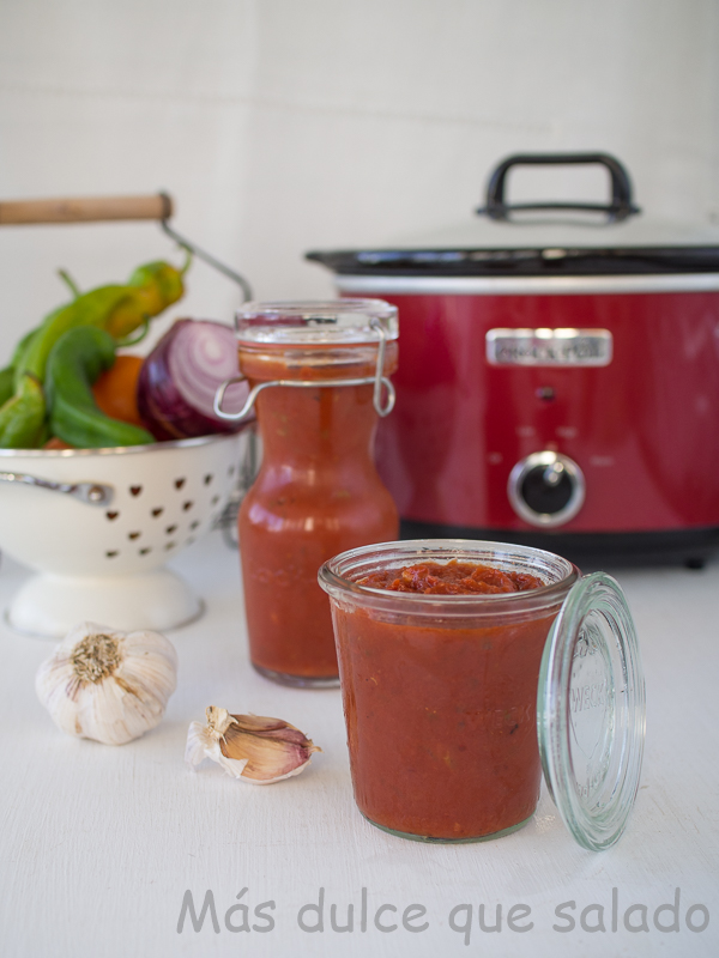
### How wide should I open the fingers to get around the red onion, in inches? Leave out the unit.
2.4

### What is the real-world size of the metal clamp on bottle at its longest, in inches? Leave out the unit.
3.1

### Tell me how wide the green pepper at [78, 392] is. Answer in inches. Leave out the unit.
1.5

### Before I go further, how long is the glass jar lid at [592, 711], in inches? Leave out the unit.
3.9

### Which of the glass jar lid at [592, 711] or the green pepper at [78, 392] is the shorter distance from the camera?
glass jar lid

